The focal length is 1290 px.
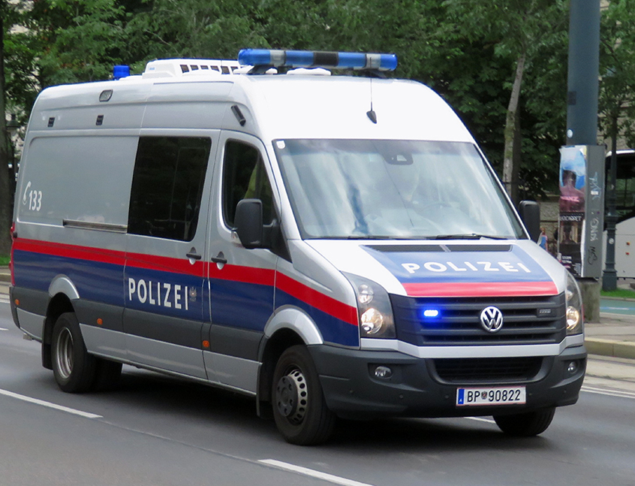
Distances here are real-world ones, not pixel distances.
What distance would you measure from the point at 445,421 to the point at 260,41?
17.7 meters

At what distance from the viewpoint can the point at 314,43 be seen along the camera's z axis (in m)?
27.9

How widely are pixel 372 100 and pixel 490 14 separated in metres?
17.0

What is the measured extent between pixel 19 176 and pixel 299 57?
3.90 meters

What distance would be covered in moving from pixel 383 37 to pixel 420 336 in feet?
64.9

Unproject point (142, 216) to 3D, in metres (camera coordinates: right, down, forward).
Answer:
(-1.41, -0.21, 10.49)

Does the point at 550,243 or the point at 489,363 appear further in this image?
the point at 550,243

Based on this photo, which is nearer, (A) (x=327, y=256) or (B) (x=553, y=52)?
(A) (x=327, y=256)

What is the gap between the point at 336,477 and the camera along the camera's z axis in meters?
7.55

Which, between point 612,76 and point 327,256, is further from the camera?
point 612,76

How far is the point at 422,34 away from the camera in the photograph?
27.9 meters

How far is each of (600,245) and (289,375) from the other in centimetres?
1064

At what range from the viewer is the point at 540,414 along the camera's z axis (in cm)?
906

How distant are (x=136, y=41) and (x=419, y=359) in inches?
903

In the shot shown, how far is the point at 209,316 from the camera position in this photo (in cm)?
949

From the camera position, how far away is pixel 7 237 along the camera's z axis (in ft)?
113

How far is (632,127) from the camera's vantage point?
32677 millimetres

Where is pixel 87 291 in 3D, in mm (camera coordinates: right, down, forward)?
(-1982, 414, 11158)

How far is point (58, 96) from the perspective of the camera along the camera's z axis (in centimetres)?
1213

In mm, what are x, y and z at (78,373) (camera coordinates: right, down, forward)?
(-2067, 1129, 11201)

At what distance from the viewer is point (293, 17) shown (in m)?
28.2

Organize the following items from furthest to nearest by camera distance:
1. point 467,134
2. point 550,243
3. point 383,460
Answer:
point 550,243 > point 467,134 > point 383,460

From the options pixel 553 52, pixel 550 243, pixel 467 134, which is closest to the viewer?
pixel 467 134
